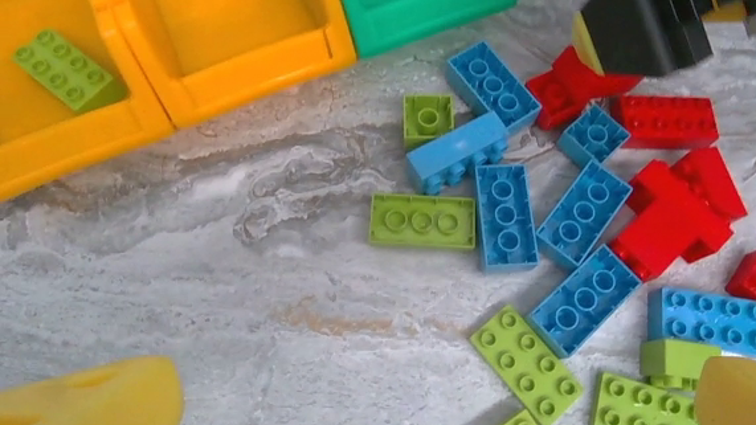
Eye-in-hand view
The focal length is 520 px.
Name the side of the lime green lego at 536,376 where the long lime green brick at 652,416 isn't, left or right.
left
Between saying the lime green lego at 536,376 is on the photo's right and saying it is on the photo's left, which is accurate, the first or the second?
the first
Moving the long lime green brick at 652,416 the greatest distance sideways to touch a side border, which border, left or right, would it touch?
left
